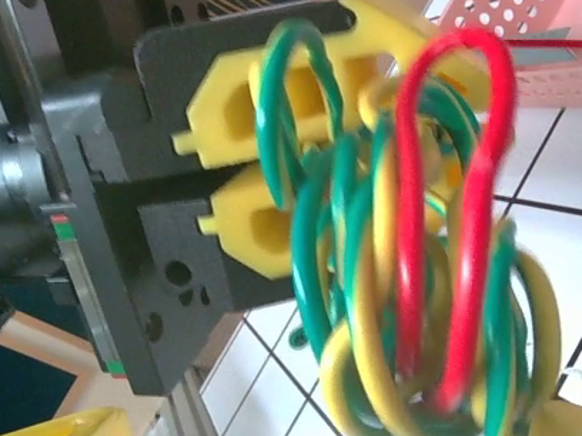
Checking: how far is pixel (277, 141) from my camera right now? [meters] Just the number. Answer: 0.083
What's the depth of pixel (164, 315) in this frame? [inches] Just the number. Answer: 4.9
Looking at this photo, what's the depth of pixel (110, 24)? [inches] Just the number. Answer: 4.8
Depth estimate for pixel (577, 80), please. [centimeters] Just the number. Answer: 32.1
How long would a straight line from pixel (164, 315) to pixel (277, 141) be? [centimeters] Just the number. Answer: 5.9
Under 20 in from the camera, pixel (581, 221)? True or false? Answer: true
